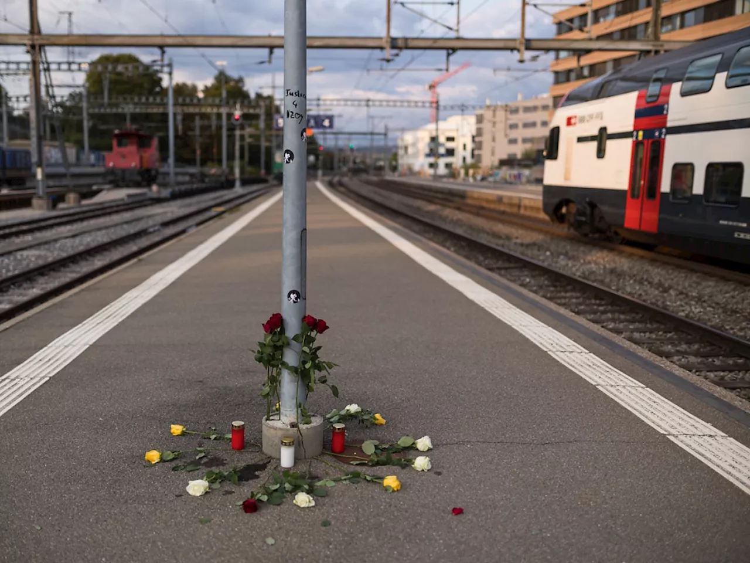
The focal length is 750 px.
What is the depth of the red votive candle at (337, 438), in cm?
395.7
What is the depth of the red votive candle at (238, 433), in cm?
398.2
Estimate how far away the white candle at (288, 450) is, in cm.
369.5
